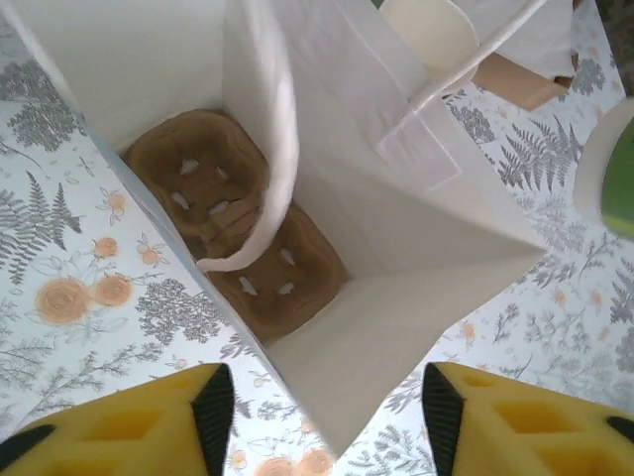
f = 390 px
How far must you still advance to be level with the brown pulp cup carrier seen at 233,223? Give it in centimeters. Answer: approx. 23.7 centimeters
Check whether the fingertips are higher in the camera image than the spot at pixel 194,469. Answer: yes
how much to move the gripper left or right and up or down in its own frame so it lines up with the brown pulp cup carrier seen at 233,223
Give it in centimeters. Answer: left by 7.8 centimeters, down by 6.2 centimeters
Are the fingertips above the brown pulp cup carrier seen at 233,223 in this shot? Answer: no
